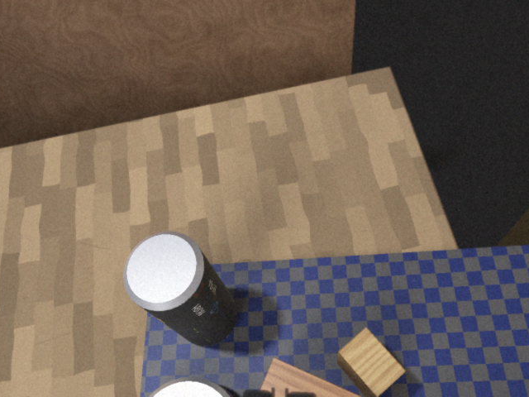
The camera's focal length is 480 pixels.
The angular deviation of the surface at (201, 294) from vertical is 0°.
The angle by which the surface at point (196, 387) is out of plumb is 89°.
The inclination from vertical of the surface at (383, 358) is 90°.
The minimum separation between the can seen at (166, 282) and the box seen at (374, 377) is 90 mm.
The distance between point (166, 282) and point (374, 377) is 156 mm.
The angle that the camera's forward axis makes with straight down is 27°.
